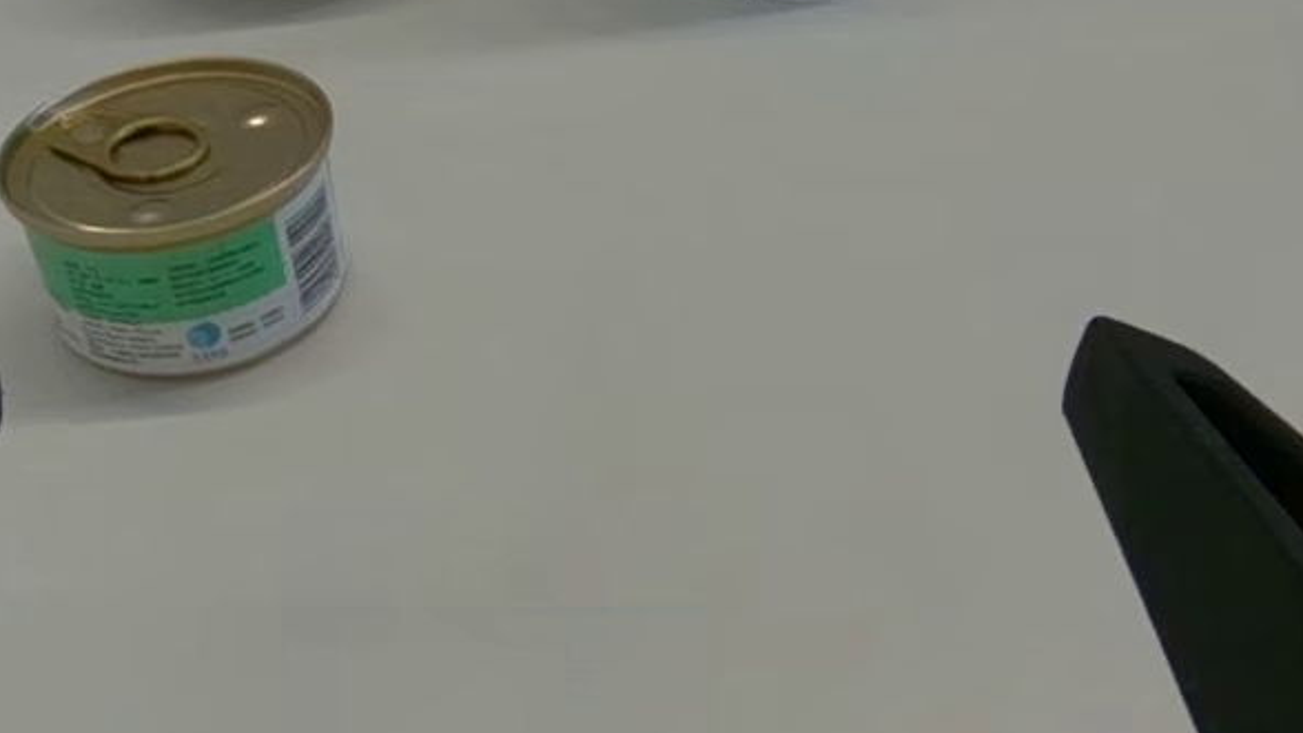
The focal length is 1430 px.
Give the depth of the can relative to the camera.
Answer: It's about 284 mm away.
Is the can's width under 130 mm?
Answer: yes
